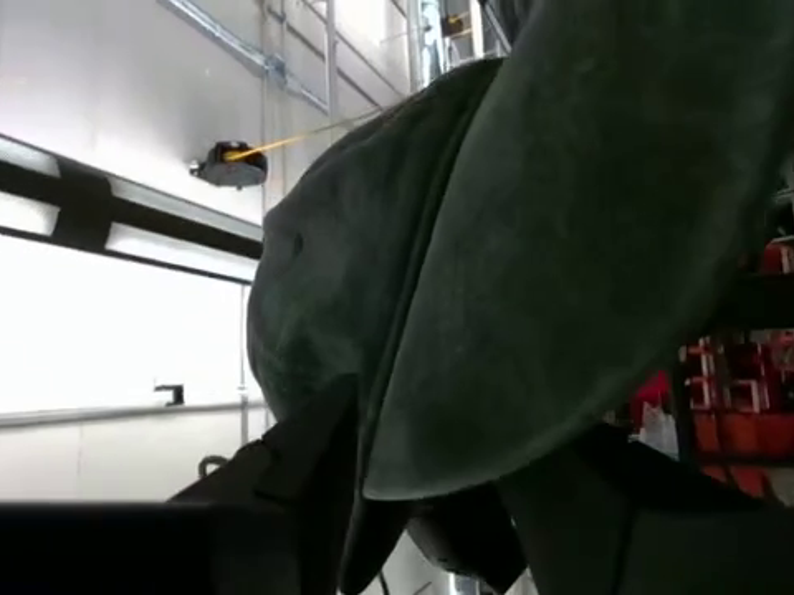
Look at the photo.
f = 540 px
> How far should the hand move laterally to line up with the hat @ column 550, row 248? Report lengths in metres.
0.017 meters to the right
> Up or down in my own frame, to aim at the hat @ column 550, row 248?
up
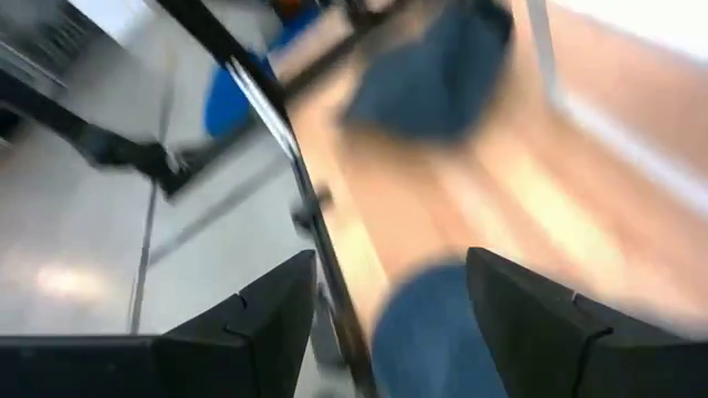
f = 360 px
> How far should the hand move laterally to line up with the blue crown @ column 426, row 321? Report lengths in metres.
0.046 meters to the right
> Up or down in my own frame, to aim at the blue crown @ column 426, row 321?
down
